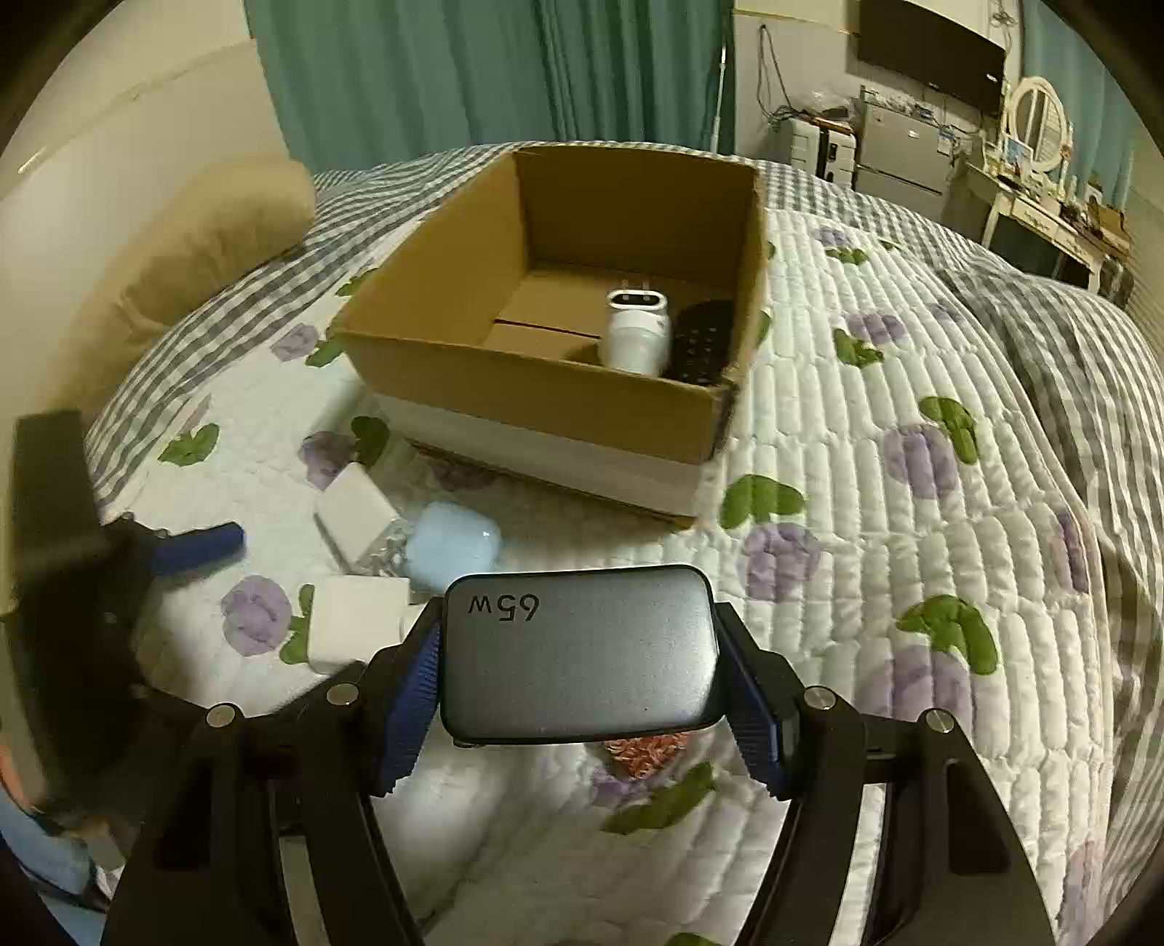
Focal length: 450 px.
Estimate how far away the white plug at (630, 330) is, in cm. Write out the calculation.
Actual size ≈ 3.7 cm
Edges: (606, 328), (669, 335)
Apparent size = √((669 - 606)² + (335 - 328)²) = 63 px
Depth = focal length · actual size / apparent size = 450 · 3.7 / 63 = 26.4 cm
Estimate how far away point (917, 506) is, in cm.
17.9
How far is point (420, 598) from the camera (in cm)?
22.2
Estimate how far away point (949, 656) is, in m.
0.109
